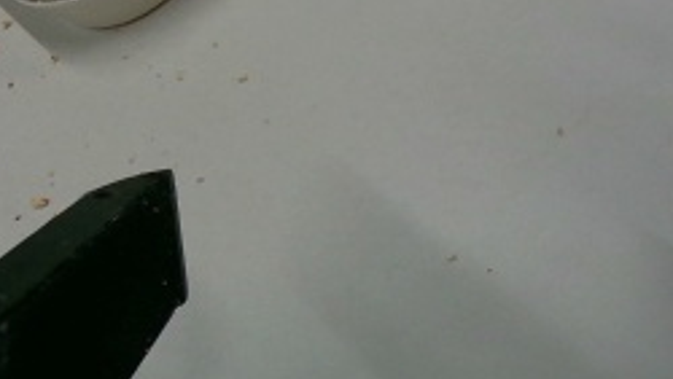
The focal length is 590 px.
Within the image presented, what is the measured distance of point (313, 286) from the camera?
127 millimetres

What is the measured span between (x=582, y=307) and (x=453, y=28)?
8.1cm

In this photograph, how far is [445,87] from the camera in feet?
0.469

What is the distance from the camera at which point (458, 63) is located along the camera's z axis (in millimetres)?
145

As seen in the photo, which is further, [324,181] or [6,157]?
[6,157]

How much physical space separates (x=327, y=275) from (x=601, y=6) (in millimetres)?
97

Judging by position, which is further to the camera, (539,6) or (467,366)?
(539,6)

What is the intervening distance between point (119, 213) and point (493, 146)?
0.083 m

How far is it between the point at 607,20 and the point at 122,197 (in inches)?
4.72

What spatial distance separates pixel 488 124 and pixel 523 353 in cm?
5.3

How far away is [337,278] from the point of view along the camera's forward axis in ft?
0.415

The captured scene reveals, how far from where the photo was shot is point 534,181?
0.405ft

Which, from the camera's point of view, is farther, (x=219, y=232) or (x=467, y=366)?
(x=219, y=232)

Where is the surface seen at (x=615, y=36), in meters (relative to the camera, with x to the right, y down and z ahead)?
(0.069, -0.038, 0.136)

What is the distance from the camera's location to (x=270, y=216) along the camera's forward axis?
13.9cm

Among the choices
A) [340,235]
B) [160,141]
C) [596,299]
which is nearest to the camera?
[596,299]

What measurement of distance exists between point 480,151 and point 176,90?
0.292 ft

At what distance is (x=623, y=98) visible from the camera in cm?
12.7

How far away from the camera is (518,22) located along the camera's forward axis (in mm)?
146

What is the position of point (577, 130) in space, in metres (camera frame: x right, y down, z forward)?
(0.055, -0.013, 0.126)

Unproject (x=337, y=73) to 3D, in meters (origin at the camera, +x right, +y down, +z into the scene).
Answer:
(0.001, -0.031, 0.155)

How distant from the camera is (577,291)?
11.0 centimetres

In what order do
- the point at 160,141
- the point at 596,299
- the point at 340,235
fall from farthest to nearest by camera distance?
the point at 160,141 > the point at 340,235 > the point at 596,299
